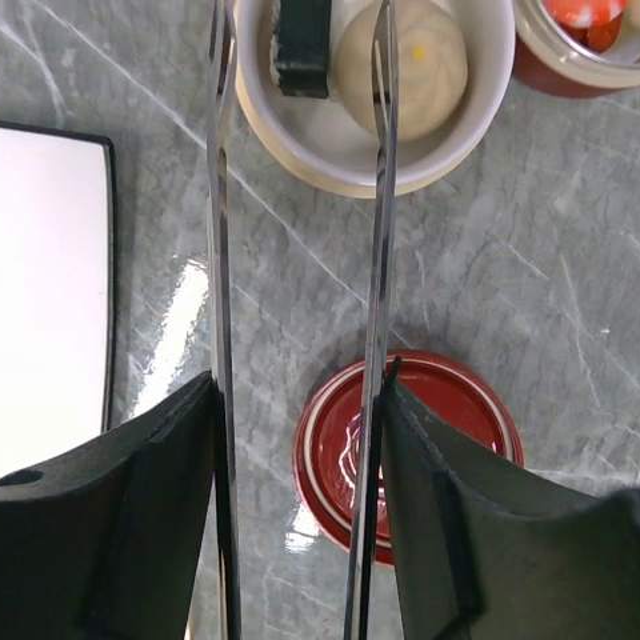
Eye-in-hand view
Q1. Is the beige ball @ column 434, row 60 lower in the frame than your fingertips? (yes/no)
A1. No.

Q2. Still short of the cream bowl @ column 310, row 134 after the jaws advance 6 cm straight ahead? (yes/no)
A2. yes

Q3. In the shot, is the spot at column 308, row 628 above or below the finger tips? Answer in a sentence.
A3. In the shot, the spot at column 308, row 628 is below the finger tips.

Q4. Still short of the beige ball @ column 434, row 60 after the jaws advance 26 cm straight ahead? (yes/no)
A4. no

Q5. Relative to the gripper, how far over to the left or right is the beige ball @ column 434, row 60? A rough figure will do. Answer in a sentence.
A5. The left/right gap between the gripper fingers and the beige ball @ column 434, row 60 measures 5 cm right.

